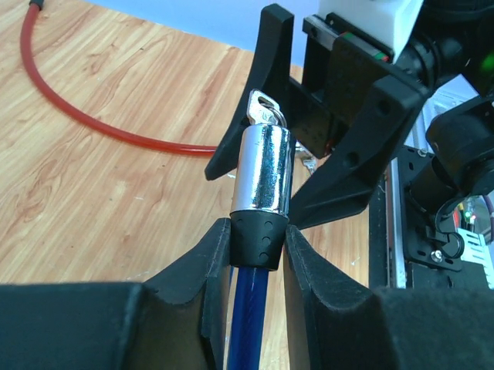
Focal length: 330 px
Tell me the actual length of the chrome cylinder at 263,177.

~3.7 cm

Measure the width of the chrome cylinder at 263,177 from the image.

~2.3 cm

